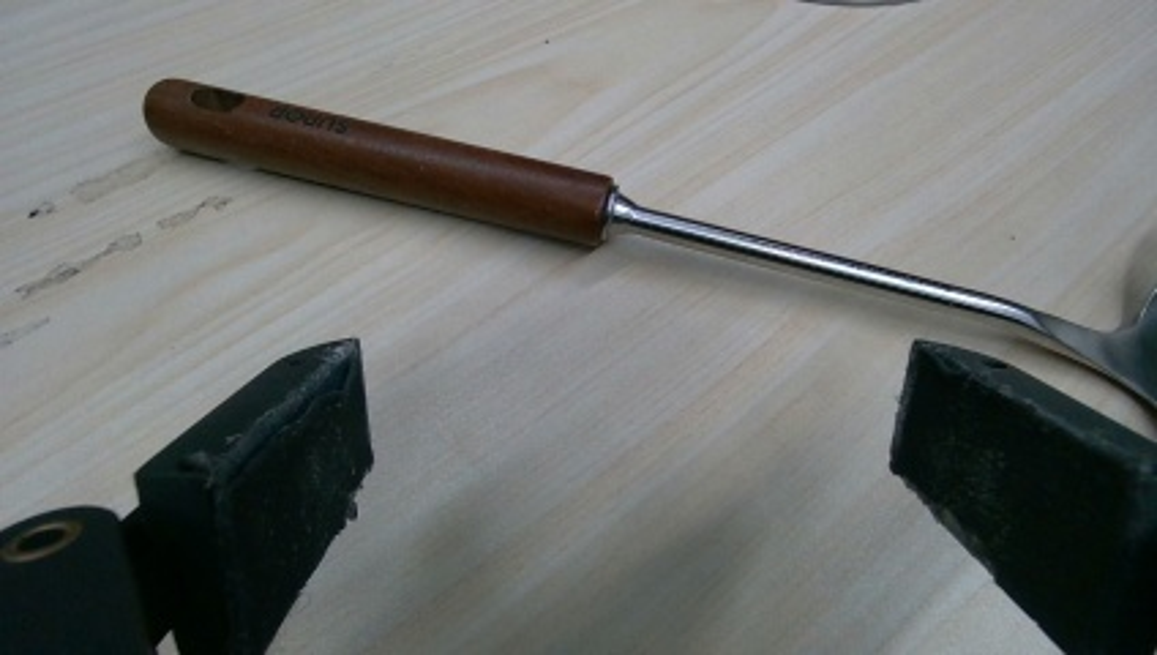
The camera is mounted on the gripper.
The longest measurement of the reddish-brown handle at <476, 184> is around 0.126 m.
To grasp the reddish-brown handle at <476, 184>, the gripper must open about 0.018 m.
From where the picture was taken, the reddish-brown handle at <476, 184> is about 0.150 m away.
